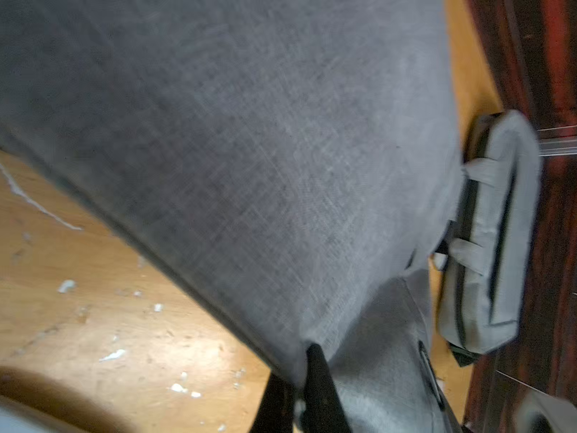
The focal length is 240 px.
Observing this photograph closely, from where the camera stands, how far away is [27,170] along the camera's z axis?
11.3cm

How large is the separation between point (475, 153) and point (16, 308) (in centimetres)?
55.1

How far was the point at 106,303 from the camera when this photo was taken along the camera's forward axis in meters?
0.14

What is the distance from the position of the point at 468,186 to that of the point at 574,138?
0.46 metres

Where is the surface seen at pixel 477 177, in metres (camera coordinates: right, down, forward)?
(0.305, -0.059, 0.390)

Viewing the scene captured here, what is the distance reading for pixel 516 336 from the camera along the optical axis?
23.93 inches

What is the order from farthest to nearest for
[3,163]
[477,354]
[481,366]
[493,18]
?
[481,366] > [477,354] > [493,18] > [3,163]

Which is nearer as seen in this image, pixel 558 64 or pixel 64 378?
pixel 64 378

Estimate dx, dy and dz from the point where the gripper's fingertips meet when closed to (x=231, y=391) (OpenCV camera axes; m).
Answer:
(-0.046, 0.081, 0.098)

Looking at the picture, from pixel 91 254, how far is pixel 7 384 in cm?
6.4

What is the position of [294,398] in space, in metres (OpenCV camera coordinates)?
(0.002, 0.049, 0.070)

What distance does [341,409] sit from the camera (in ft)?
0.21

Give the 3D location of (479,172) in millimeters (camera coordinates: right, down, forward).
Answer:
(309, -67, 390)

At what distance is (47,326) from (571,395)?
35.02 inches

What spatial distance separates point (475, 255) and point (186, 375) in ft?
1.44

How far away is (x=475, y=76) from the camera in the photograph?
0.45 metres

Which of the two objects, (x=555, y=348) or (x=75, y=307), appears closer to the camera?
(x=75, y=307)

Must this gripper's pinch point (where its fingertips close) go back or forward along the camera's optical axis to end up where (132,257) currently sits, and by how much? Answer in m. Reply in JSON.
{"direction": "forward", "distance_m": 0.047}

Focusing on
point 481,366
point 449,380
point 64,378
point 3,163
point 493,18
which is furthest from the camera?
point 481,366

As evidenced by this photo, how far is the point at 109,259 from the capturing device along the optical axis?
13.6cm

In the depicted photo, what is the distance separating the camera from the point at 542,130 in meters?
0.61

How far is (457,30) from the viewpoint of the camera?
0.38 m

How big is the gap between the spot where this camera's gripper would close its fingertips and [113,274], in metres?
0.11

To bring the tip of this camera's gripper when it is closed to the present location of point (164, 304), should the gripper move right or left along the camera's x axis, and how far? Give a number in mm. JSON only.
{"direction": "left", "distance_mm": 80}

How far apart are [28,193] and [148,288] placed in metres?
0.07

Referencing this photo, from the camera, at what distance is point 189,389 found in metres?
0.17
